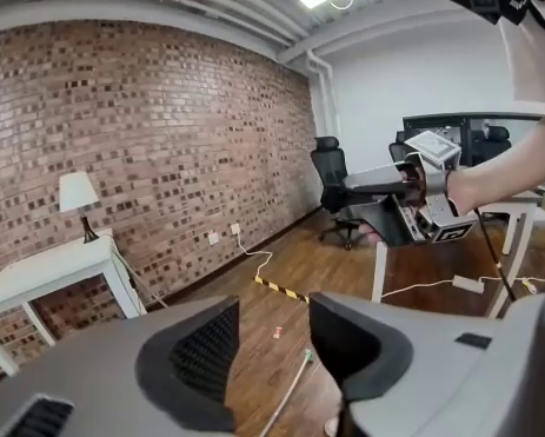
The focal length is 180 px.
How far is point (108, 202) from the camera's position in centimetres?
85.1

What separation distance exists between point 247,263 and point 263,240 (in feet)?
1.11

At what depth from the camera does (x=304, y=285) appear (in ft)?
4.24

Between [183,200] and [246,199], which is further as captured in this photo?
[246,199]

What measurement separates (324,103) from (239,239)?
2.18 m

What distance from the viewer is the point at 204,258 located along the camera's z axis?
4.685ft

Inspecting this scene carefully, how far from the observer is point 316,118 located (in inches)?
101.69

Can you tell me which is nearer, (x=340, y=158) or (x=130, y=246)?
(x=130, y=246)

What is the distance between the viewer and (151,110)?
95.3 centimetres

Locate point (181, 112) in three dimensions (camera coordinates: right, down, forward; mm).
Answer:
(-690, -812, 1126)

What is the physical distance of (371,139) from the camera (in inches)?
84.86

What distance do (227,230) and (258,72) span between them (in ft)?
5.82

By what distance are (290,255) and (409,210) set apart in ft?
5.22

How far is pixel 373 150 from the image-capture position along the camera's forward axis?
218.9 cm

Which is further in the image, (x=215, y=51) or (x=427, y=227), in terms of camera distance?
(x=215, y=51)

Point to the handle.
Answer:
[279,404]

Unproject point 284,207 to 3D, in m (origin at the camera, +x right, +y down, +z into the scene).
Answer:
(0.148, -0.131, 2.185)

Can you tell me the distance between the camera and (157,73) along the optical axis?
2.991 feet
